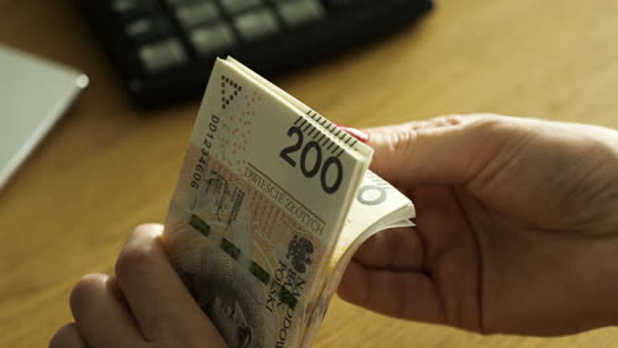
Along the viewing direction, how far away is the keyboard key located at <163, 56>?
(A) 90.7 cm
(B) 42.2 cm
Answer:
(B)
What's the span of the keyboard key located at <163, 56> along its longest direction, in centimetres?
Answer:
1.7 cm
